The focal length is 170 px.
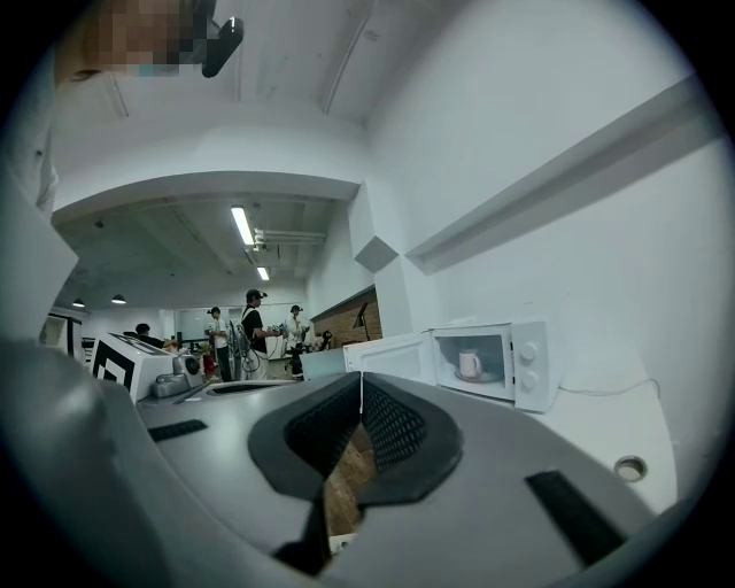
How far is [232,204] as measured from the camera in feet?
6.699

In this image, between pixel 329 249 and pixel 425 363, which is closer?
pixel 425 363

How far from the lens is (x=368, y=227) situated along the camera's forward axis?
1.184 meters

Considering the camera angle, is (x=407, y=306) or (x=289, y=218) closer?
(x=407, y=306)

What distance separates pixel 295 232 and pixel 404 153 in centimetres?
260.5

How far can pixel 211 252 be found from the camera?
12.146 feet

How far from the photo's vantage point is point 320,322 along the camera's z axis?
4.492 meters

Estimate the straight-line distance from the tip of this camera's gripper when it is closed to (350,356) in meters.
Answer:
0.485

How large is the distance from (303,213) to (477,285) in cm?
309.8

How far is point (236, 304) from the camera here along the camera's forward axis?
4801mm

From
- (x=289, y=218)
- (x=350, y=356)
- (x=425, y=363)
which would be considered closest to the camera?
(x=350, y=356)

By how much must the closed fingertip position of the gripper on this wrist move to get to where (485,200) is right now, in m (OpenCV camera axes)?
(0.507, -0.420, 0.486)

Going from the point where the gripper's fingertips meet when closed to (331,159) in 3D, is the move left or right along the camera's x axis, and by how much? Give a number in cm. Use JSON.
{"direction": "left", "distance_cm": 27.0}

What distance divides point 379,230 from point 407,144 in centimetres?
65.9

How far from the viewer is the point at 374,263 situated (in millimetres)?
1342

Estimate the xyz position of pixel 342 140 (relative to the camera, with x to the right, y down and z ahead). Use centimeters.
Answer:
(-21.0, -137.8, 132.1)

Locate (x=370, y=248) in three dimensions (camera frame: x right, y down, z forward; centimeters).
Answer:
(3.6, -28.7, 122.8)

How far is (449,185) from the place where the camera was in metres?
0.744

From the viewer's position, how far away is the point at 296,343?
4084 millimetres

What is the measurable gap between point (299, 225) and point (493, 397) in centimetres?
378.5

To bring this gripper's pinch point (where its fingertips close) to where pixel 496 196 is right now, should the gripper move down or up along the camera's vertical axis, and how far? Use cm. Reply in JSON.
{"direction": "up", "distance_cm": 42.7}

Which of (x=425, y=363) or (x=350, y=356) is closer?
(x=350, y=356)

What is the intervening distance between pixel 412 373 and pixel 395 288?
2.136 ft

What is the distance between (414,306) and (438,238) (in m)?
0.434

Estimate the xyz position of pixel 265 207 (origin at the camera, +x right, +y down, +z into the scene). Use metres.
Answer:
(-1.739, -1.421, 2.632)

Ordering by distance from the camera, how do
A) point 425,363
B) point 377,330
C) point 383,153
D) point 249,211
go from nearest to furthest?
point 425,363, point 383,153, point 377,330, point 249,211

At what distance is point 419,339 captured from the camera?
0.655m
